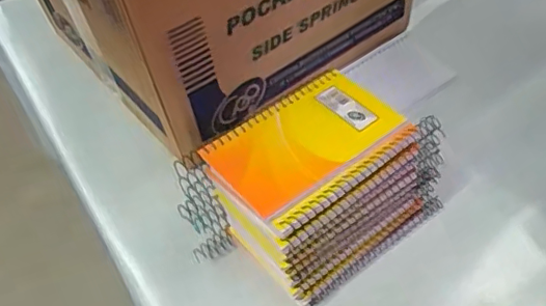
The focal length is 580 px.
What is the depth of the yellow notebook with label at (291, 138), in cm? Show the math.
Edge pixels: (228, 191), (368, 91)
True size ≈ 12.3 cm
Apparent size = sqrt((368 - 228)^2 + (191 - 91)^2) = 172 px
Distance from the camera = focal length * true size / apparent size = 580 * 12.3 / 172 = 41.5 cm
